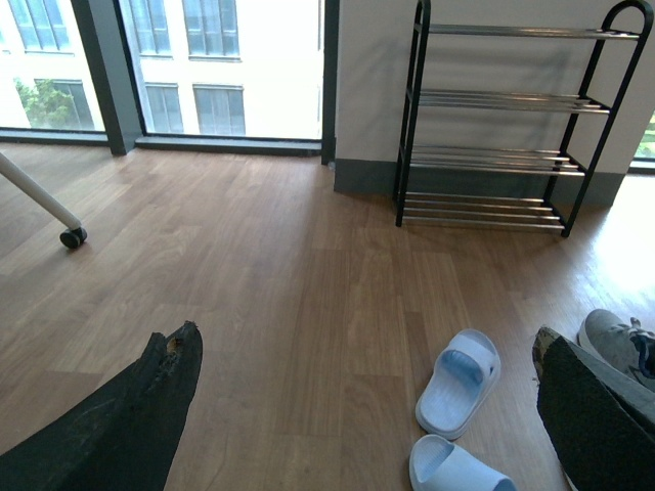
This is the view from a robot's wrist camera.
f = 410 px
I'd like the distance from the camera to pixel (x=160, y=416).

About 79 millimetres

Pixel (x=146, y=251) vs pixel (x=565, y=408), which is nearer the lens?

Pixel (x=565, y=408)

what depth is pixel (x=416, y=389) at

About 693 millimetres

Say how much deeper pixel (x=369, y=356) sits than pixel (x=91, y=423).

About 687 millimetres

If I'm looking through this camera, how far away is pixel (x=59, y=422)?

About 66 millimetres

